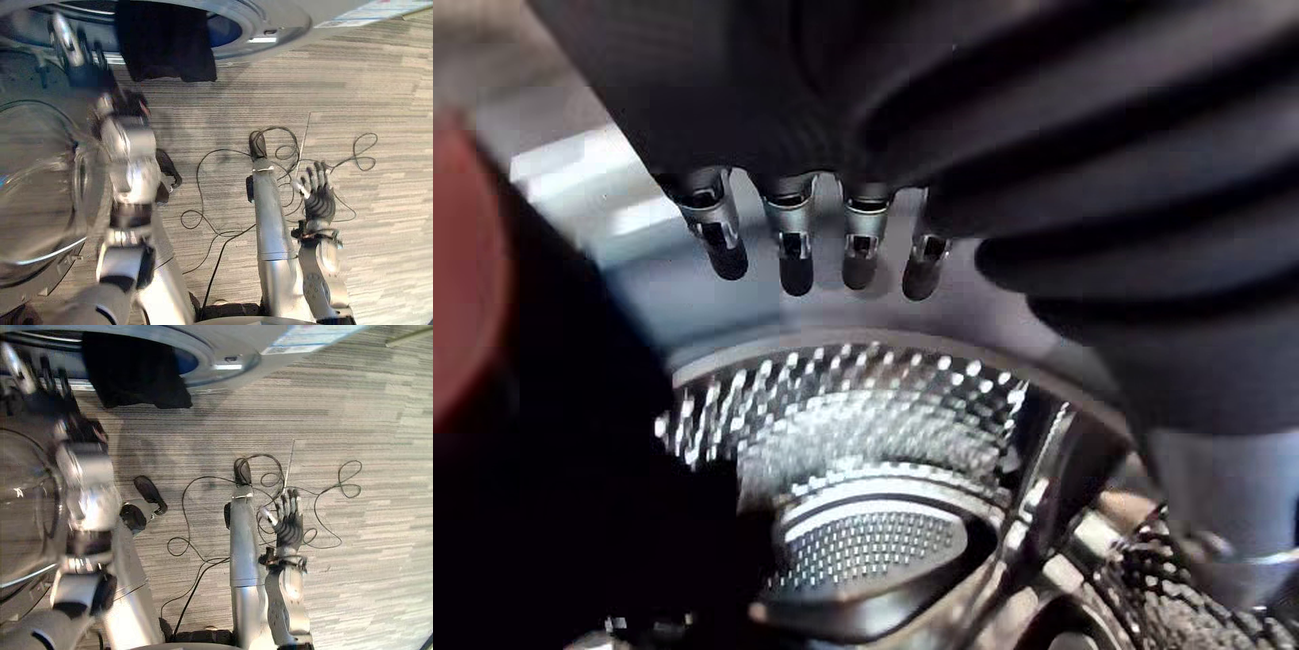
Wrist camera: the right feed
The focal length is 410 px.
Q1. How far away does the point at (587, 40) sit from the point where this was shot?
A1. 6.1 centimetres from the camera.

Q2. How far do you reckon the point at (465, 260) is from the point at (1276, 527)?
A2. That's roughly 23.2 centimetres.

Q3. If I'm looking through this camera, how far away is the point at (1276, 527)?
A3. Its depth is about 8.6 centimetres.

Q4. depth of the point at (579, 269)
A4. Looks like 15.1 centimetres.

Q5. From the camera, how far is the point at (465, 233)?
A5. 13.1 centimetres or so.

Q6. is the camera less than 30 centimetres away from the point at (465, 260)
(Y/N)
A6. Y

